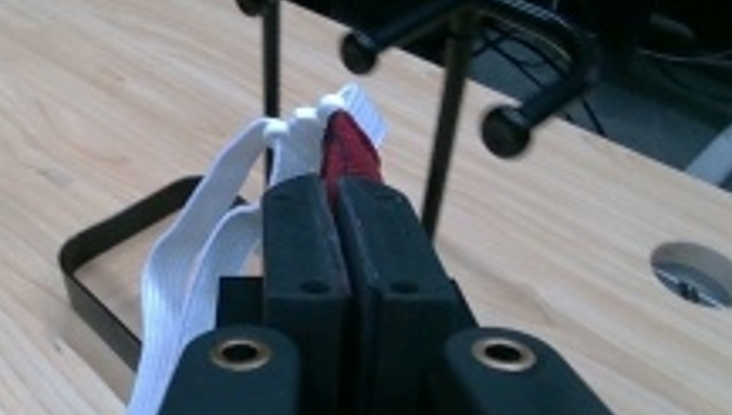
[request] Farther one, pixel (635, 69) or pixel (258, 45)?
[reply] pixel (635, 69)
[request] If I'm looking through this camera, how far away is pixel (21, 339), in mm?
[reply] 334 mm
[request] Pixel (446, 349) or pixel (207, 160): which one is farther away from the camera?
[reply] pixel (207, 160)
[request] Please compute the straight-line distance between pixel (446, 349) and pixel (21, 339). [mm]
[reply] 317 mm
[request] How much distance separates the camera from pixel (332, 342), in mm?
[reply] 80 mm
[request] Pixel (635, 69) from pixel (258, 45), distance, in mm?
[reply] 1592 mm
